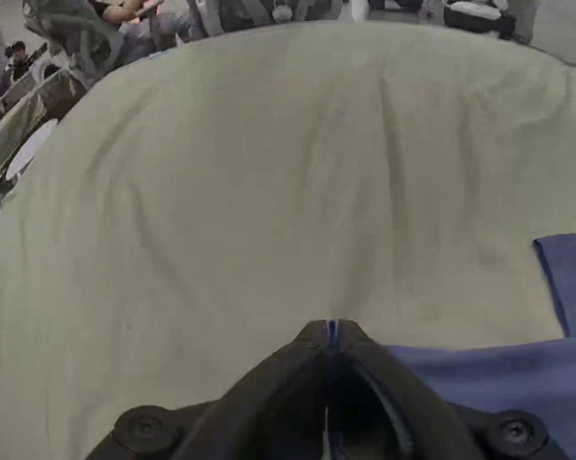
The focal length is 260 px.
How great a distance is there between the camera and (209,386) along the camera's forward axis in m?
0.16

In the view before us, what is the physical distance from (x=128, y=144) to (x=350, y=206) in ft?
1.19

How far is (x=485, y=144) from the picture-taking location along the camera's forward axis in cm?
23.2

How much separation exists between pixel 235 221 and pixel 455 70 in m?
0.45

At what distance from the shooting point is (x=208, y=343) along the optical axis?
0.580 feet

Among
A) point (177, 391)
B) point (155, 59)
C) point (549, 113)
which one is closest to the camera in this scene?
point (177, 391)

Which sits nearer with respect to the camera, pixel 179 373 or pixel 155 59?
pixel 179 373

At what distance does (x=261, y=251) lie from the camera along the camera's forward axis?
0.692 feet

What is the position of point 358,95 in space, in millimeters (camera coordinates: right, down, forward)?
(93, -186, 316)

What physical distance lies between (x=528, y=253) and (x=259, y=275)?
231mm

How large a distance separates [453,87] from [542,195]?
22.6cm

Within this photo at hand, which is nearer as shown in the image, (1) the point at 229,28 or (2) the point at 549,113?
(2) the point at 549,113

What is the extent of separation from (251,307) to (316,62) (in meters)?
0.42

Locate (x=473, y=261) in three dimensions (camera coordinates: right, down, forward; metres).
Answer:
(0.144, 0.028, 0.169)

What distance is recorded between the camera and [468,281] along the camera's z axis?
162mm

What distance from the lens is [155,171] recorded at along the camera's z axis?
0.984ft

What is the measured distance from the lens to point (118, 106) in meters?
0.48

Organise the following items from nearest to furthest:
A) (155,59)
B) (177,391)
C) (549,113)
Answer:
1. (177,391)
2. (549,113)
3. (155,59)

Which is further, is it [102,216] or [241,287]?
[102,216]

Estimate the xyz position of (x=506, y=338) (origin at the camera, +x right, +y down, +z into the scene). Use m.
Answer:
(0.152, 0.084, 0.131)

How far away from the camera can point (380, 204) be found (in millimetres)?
214

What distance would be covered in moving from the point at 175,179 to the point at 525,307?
363 mm

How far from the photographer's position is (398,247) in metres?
0.19
